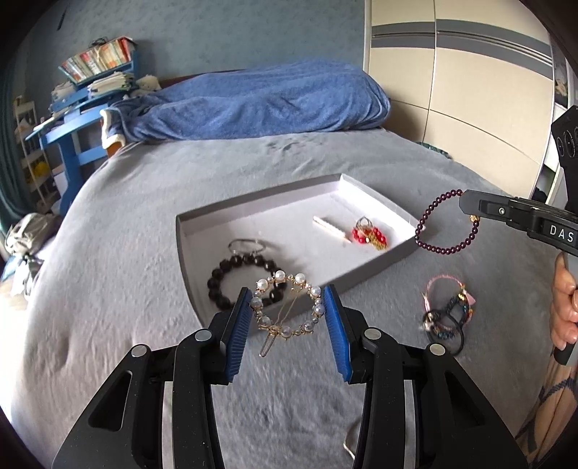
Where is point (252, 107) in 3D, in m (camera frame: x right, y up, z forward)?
(-0.155, 0.560, 0.824)

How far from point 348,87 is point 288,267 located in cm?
100.5

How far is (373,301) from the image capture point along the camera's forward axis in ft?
0.707

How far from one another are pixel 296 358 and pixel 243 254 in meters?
0.145

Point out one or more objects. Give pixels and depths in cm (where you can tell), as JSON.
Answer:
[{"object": "pearl hoop clip", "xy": [285, 308]}, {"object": "bed", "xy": [108, 271], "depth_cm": 23.1}, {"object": "dark beaded bracelet", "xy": [446, 226]}, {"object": "grey tray", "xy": [188, 253]}]

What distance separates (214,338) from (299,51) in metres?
2.008

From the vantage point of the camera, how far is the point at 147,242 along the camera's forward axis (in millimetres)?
285

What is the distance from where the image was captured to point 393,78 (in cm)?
130.7

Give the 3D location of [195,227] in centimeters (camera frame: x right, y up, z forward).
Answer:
(-13.3, 1.6, 29.9)

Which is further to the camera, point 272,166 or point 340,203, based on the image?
point 272,166

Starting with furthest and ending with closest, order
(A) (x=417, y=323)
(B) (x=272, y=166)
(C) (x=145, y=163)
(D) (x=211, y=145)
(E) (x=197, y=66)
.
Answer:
(E) (x=197, y=66), (D) (x=211, y=145), (C) (x=145, y=163), (B) (x=272, y=166), (A) (x=417, y=323)

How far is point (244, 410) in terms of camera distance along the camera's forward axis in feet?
0.430

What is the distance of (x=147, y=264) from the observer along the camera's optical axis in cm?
25.1

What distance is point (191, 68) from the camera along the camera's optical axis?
1.152m

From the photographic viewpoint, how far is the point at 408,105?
1.291m

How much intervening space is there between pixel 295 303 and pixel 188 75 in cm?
175.3

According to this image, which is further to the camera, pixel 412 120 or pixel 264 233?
pixel 412 120

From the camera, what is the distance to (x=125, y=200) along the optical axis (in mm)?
388
